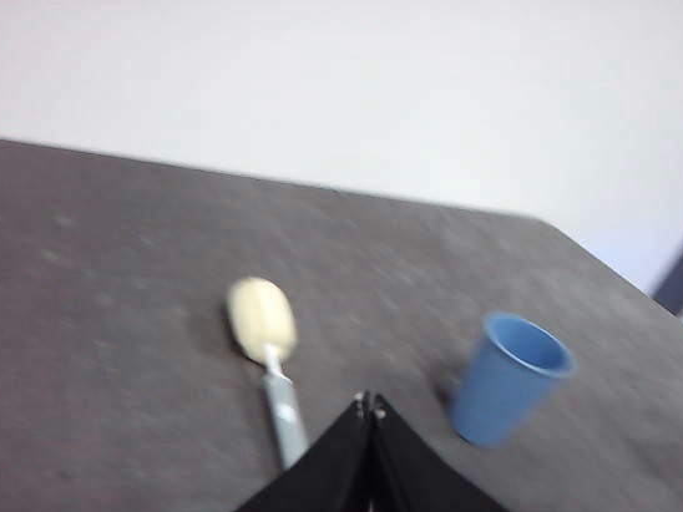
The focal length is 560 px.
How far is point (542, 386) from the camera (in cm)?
47.9
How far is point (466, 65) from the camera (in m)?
0.912
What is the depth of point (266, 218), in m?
0.769
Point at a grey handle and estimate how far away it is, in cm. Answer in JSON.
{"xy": [281, 393], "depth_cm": 46.7}
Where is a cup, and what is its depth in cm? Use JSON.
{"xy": [519, 364], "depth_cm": 47.1}
